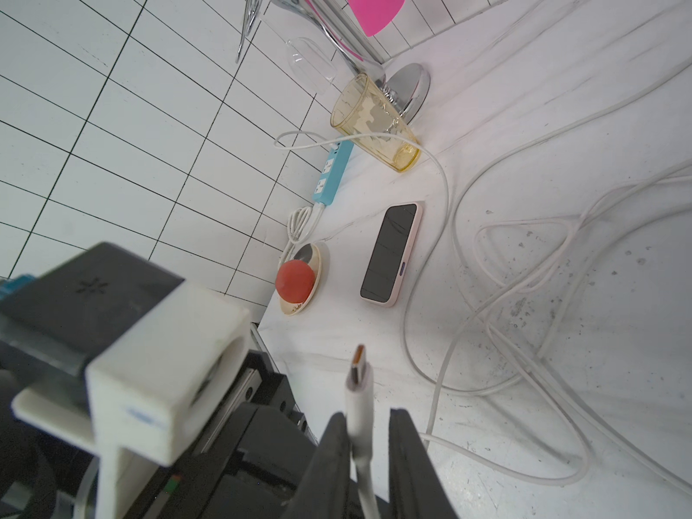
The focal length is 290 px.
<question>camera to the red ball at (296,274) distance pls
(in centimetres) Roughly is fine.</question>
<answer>approximately 56 cm</answer>
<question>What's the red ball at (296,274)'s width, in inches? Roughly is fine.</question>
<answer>approximately 3 in</answer>
